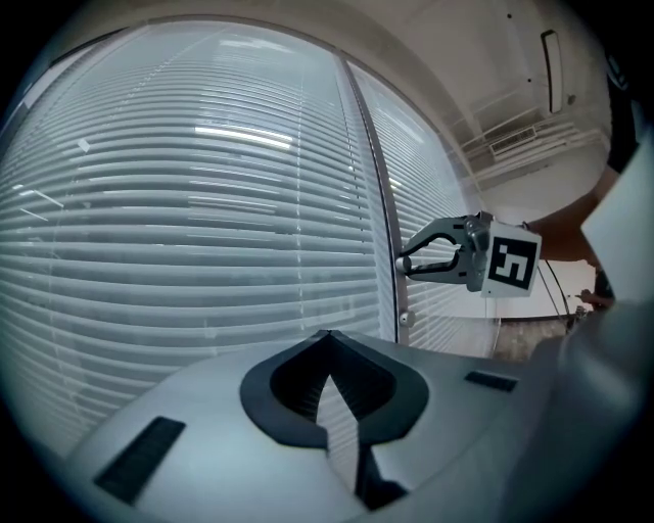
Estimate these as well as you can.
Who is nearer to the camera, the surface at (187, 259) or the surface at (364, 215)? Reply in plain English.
In the depth comparison of the surface at (187, 259) and the surface at (364, 215), the closer one is the surface at (187, 259).
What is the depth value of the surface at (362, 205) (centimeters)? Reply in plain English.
In camera coordinates, the surface at (362, 205) has a depth of 26.0 cm.
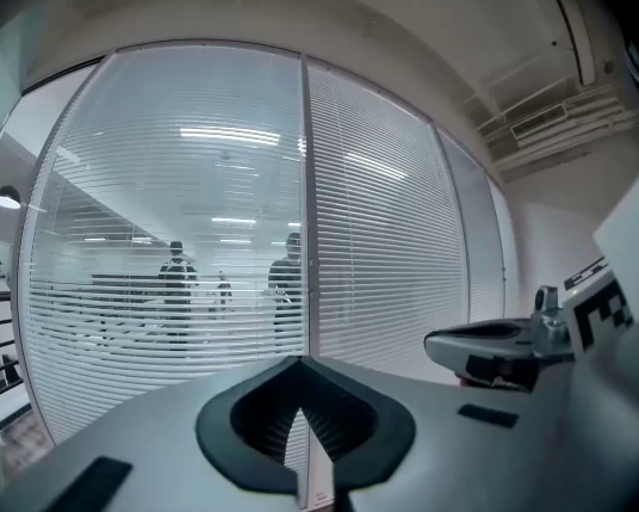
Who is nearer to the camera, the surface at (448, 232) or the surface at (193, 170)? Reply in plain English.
In the depth comparison of the surface at (448, 232) and the surface at (193, 170), the closer one is the surface at (193, 170).
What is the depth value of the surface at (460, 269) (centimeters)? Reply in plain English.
In camera coordinates, the surface at (460, 269) has a depth of 93.1 cm.
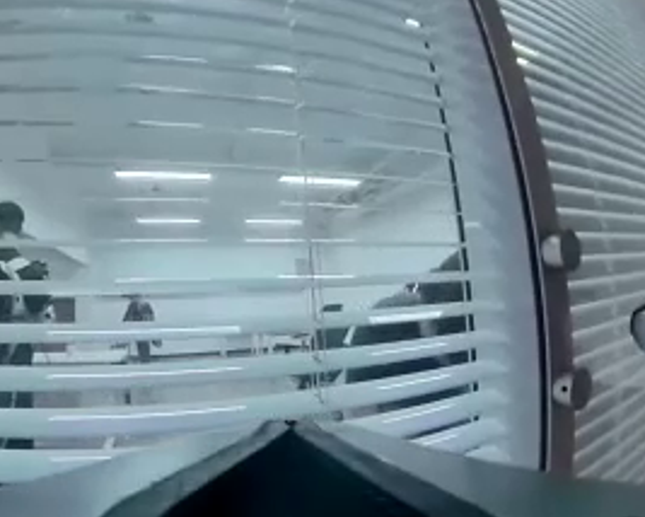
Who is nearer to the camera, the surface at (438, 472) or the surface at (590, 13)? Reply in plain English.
In the depth comparison of the surface at (438, 472) and the surface at (590, 13), the closer one is the surface at (438, 472).
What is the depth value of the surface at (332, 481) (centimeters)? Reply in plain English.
In camera coordinates, the surface at (332, 481) has a depth of 8.4 cm.
